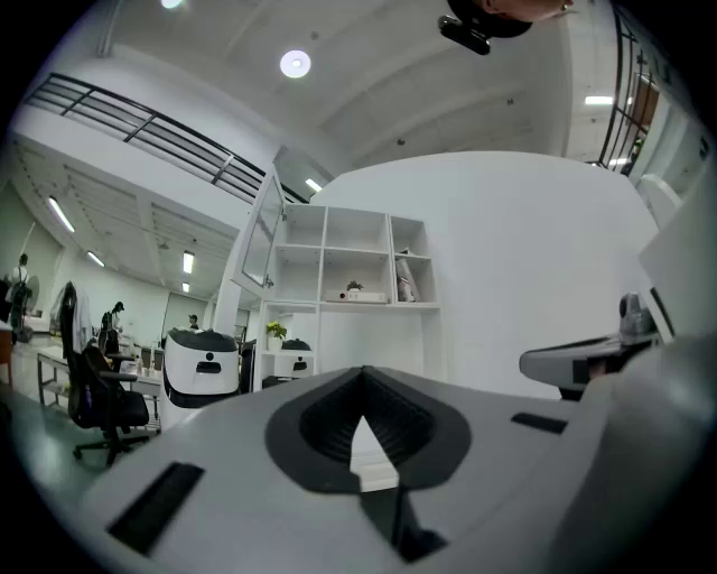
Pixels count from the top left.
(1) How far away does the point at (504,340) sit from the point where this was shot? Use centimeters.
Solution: 85.0cm
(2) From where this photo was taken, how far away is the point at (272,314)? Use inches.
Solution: 34.1in
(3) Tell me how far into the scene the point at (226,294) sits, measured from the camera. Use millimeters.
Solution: 1642mm
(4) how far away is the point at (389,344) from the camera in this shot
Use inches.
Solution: 52.4in
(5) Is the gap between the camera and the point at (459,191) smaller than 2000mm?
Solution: yes
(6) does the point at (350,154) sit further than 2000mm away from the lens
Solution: yes
